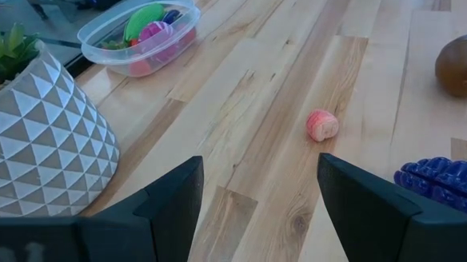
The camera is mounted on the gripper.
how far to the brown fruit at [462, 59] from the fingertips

approx. 23.2 cm

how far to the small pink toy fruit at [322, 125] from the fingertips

approx. 13.9 cm

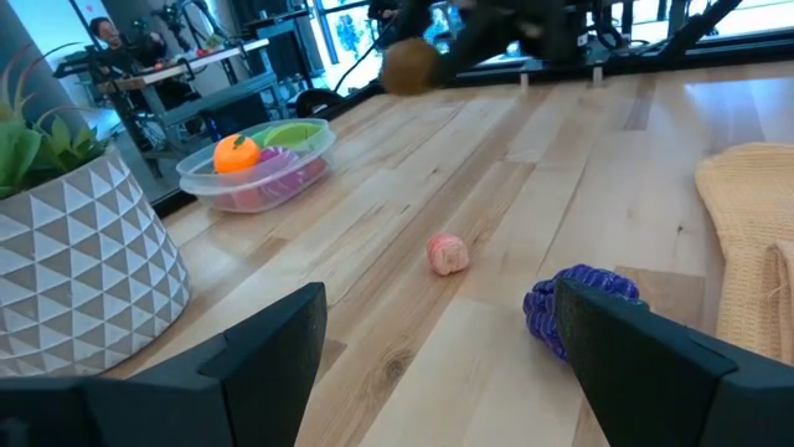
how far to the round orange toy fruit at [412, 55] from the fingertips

approx. 27.7 cm

